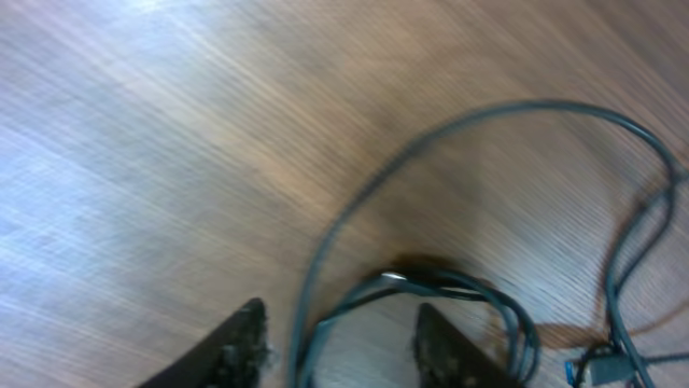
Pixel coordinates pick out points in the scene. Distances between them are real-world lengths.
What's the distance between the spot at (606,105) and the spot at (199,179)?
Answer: approx. 180mm
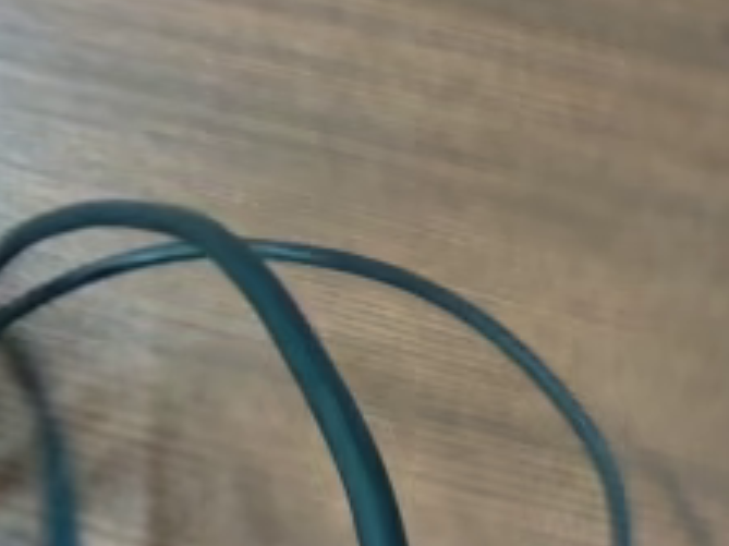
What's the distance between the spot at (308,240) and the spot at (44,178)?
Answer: approx. 63mm
